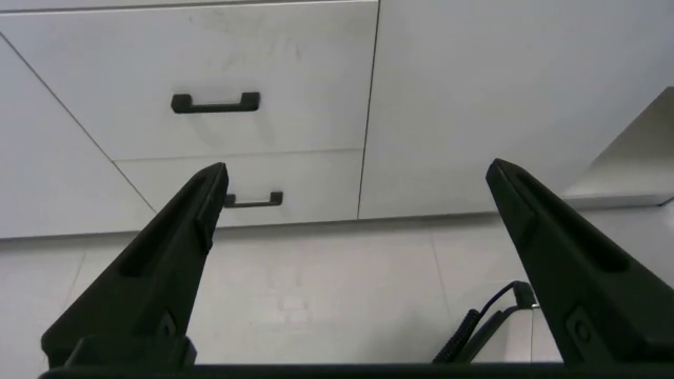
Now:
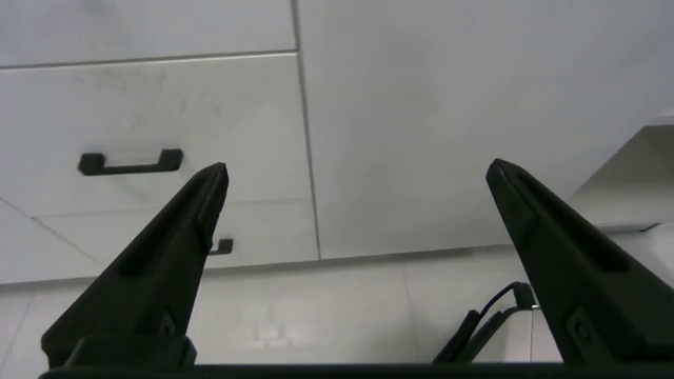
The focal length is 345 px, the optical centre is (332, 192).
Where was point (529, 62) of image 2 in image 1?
[571, 16]
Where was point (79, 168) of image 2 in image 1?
[171, 106]
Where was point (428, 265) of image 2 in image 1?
[454, 234]
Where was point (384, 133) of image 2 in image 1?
[438, 83]
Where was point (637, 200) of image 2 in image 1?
[655, 175]
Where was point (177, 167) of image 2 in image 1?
[256, 108]
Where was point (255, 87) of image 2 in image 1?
[336, 32]
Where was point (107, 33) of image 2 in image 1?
out of view
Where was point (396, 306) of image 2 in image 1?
[425, 270]
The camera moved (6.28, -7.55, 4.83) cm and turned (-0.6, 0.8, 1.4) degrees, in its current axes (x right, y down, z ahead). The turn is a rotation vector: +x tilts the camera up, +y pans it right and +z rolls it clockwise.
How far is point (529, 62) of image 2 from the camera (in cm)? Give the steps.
In image 1: (571, 16)
Lens distortion: small
With the camera's turn undone = (571, 16) rotated by (0.6, -0.8, -1.4) degrees = (561, 7)
Shift in y = 7 - 62 = -55 px
Pixels from centre = 7 - 192 = -185 px
Depth = (focal length * move down - pixels from centre * move ahead) / shift = (345 * (-7.55) - (-185) * 4.83) / (-55) = (-2604.75 - (-893.55)) / (-55) = -1711.2 / (-55) = 31.1 cm
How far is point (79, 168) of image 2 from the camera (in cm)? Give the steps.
In image 1: (171, 106)
Lens distortion: small
With the camera's turn undone = (171, 106) rotated by (0.6, -0.8, -1.4) degrees = (163, 106)
Shift in x = 163 - 79 = 84 px
Pixels from centre = 163 - 332 = -169 px
Depth = (focal length * move right - pixels from centre * move ahead) / shift = (345 * 6.28 - (-169) * 4.83) / 84 = (2166.6 - (-816.27)) / 84 = 2982.87 / 84 = 35.5 cm
